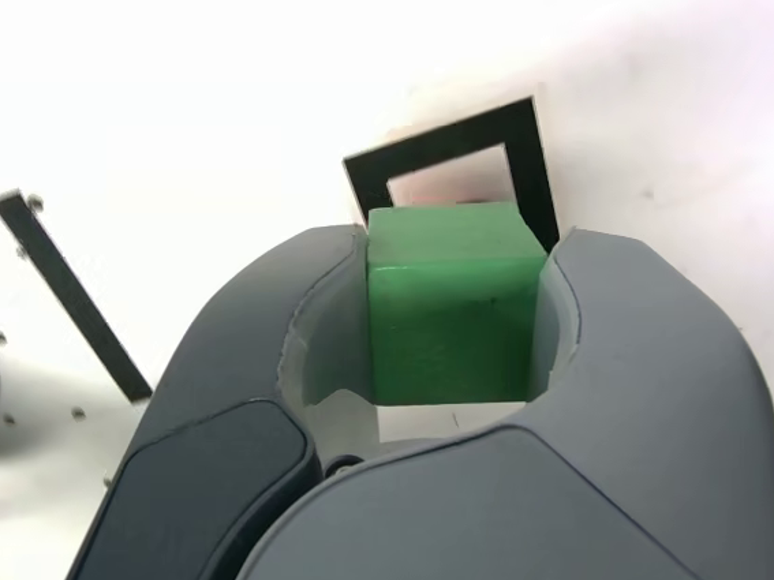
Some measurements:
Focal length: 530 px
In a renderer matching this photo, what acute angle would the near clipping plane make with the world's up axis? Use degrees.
61

